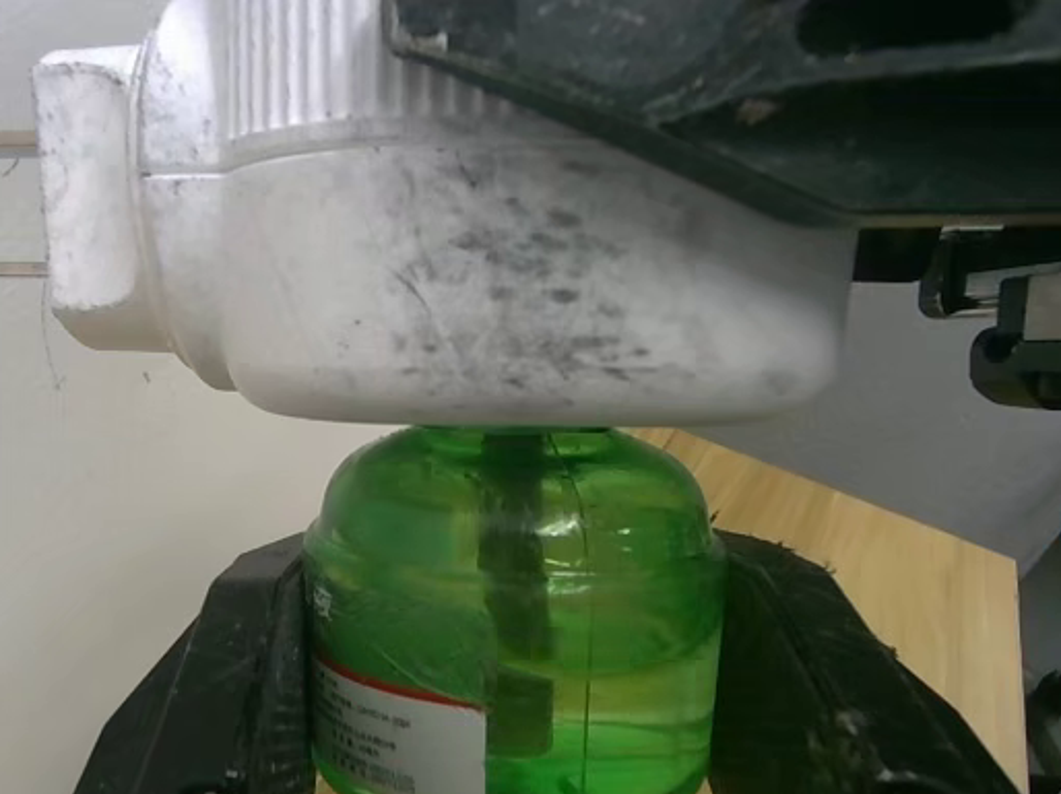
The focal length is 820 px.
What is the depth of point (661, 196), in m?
0.055
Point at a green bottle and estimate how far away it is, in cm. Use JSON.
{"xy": [517, 586], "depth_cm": 6.6}
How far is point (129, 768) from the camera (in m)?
0.062
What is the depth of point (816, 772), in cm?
6.3
